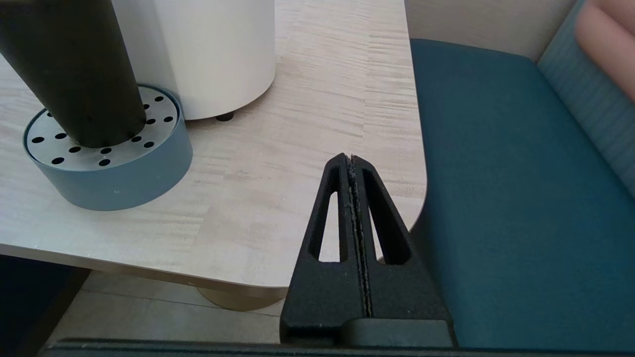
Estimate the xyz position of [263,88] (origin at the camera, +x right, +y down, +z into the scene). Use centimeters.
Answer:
(-6.3, -10.6, 36.6)

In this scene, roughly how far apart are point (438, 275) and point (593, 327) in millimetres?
242

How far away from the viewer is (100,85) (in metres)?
0.219

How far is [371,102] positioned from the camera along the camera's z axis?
0.388 metres

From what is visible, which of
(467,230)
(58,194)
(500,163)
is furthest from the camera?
(500,163)

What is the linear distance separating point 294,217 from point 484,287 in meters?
0.429

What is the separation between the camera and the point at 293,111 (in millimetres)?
373

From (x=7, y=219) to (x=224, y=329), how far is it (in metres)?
0.773

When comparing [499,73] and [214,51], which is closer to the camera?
[214,51]

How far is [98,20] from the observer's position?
0.198 metres

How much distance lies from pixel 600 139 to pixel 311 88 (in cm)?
87.2

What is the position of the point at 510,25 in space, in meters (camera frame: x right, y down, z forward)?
(0.683, -0.552, 1.123)

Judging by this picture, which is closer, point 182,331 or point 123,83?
point 123,83

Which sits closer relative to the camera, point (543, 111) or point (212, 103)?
point (212, 103)

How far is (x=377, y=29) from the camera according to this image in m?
0.537

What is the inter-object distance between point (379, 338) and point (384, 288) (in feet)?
0.046

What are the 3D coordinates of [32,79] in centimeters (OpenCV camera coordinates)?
(-18.5, -6.5, 20.3)

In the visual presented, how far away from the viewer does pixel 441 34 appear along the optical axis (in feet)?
3.927

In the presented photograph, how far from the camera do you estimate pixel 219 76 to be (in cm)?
31.1

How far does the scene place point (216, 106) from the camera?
33.0cm

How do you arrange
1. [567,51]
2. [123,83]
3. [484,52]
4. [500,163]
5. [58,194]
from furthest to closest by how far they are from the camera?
[484,52], [567,51], [500,163], [58,194], [123,83]

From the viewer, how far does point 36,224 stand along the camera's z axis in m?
0.256

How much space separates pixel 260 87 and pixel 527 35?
3.925 feet
